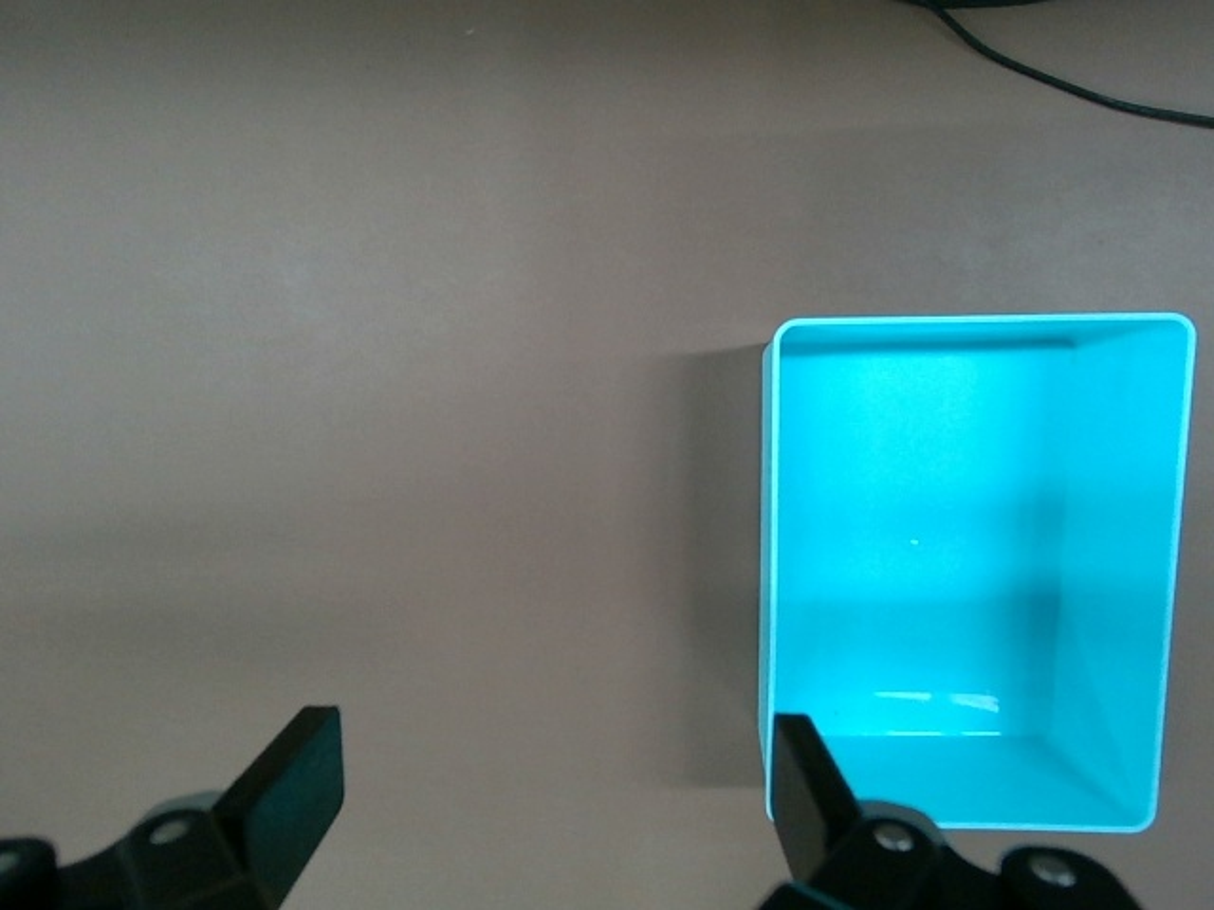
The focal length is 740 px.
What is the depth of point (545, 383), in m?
0.54
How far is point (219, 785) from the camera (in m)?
0.59
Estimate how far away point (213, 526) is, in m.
0.56
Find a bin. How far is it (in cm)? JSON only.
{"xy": [1110, 571], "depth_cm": 48.6}
